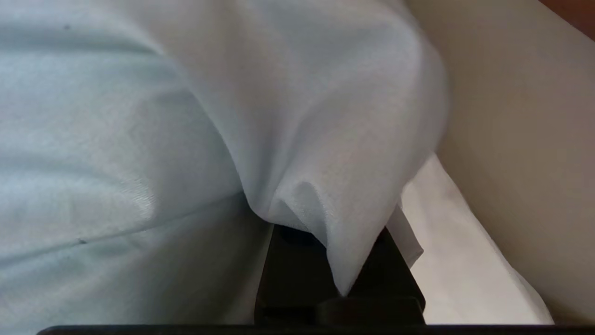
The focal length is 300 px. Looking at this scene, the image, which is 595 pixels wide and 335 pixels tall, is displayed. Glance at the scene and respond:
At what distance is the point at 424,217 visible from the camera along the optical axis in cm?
33.0

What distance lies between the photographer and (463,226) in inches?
12.73

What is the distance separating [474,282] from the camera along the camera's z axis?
30.4cm

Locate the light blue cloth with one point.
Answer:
(194, 116)

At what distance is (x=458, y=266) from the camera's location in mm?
311

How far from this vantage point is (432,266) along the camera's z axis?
1.020 ft
